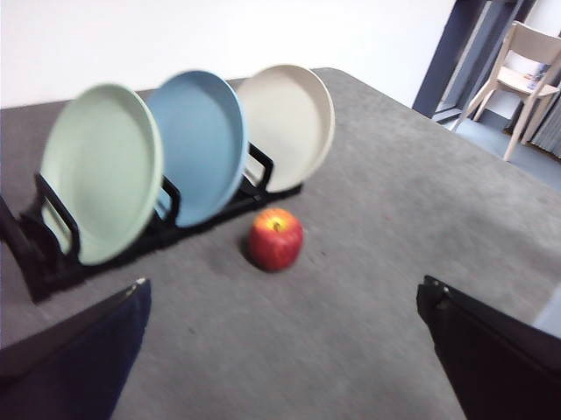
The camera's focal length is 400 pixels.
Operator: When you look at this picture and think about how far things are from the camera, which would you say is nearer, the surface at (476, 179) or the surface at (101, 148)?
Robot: Going with the surface at (101, 148).
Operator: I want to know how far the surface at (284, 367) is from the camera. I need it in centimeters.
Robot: The surface at (284, 367) sits about 41.5 cm away.
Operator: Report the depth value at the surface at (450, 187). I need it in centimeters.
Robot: Its depth is about 79.2 cm.
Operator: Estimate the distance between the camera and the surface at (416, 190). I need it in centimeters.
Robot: The surface at (416, 190) sits about 75.5 cm away.
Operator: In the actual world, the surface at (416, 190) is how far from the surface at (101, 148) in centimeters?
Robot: Straight line: 54.5 cm.
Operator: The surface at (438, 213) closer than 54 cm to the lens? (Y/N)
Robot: N.
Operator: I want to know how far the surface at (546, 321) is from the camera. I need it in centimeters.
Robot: Maybe 56.2 cm.
